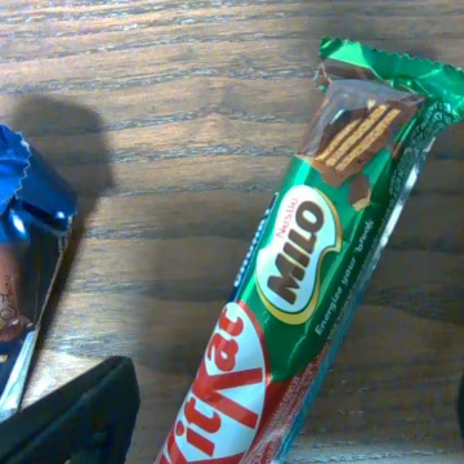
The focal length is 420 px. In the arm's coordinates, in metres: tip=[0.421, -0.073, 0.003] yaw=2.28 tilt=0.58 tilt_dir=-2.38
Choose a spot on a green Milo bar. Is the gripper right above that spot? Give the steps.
Green Milo bar: at (398, 96)
Going straight down, the gripper lands at: (290, 380)
Gap right in the picture ≈ 0.024 m
Gap up in the picture ≈ 0.063 m
Picture right, in the arm's axes = (cos(yaw), sin(yaw)) = (cos(2.28), sin(2.28)) = (-0.651, 0.759)
Picture up, in the arm's axes = (-sin(yaw), cos(yaw)) = (-0.759, -0.651)
Move = gap right * picture right + gap up * picture up = 0.024 * (-0.651, 0.759) + 0.063 * (-0.759, -0.651) = (-0.063, -0.023) m
New position = tip + move = (0.421, -0.073) + (-0.063, -0.023) = (0.358, -0.096) m
Length of the move = sqrt((-0.063)^2 + (-0.023)^2) = 0.067 m
Lined up (within 0.02 m)? 0.067 >= 0.02, so no
